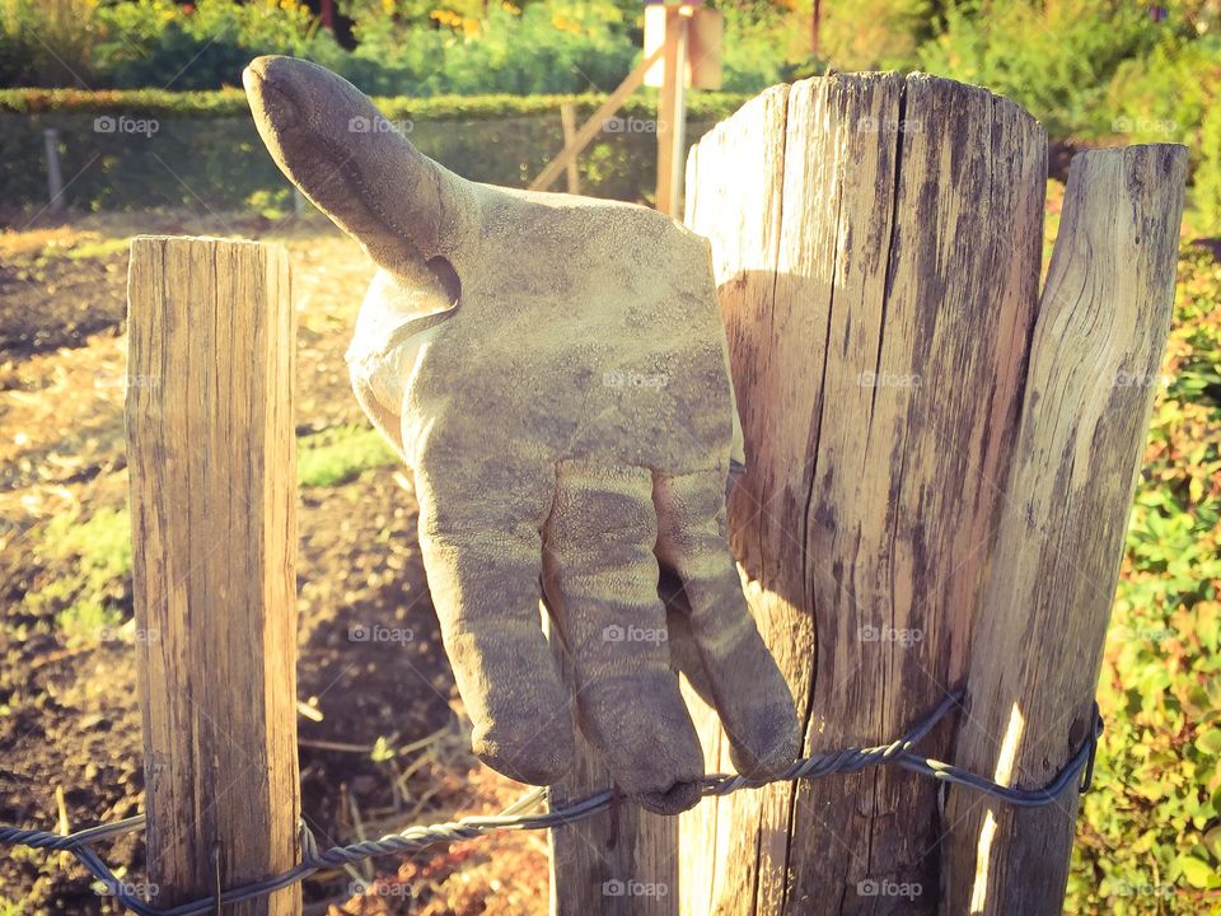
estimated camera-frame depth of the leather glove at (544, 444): 0.333 metres.
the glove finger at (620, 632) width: 0.027 metres.
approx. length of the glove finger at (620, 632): 0.098 metres.
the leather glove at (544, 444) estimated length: 0.229 metres.
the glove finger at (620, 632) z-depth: 0.330 metres.
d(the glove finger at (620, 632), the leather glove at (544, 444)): 0.056 metres.
